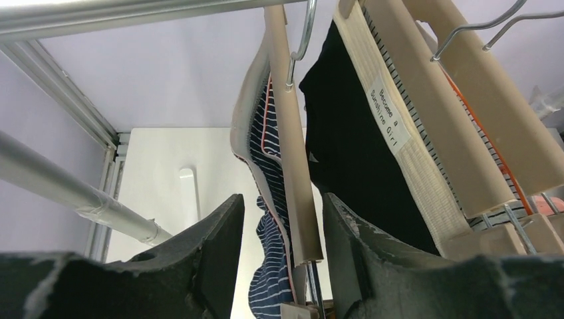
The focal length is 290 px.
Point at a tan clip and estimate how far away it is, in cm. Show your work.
Location: (494, 242)
Edge pixels: (445, 245), (518, 238)
Size in the image = √((518 - 445)² + (245 - 238)²) = 73 px
True size ≈ 4.1 cm
Depth = focal length × true size / size in the image = 290 × 4.1 / 73 = 16.3 cm
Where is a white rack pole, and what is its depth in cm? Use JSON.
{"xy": [28, 171], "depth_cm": 15.2}
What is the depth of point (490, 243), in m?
0.162
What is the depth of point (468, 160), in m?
0.166
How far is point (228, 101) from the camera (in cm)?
59.5
